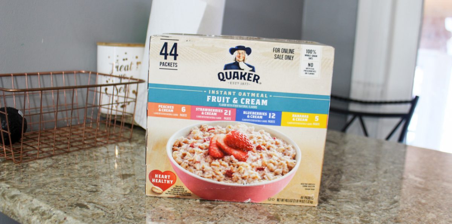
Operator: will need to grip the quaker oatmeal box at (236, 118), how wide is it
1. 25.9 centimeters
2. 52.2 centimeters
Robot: 1.
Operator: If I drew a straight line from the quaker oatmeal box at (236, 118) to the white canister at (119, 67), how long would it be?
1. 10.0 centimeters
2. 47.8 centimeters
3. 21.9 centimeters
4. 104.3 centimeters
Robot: 2.
